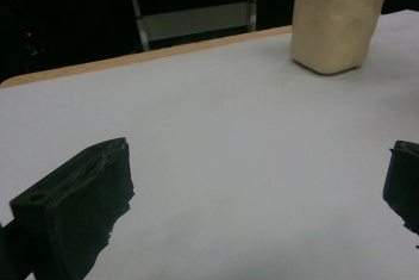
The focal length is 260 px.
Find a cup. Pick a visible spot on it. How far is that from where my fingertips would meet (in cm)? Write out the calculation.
Where the fingertips would meet: at (255, 156), depth ~ 11.4 cm
Cup: at (334, 29), depth ~ 29.1 cm
Forward = object depth - fingertip depth = 29.1 - 11.4 = 17.7 cm
Right of the fingertips ~ 10.4 cm
Down from the fingertips ~ -13.3 cm
Total distance = sqrt(forward**2 + right**2 + down**2) = sqrt(17.7**2 + 10.4**2 + (-13.3)**2) = 24.5 cm
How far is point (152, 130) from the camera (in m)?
0.25
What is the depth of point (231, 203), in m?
0.18
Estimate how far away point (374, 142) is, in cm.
22.8
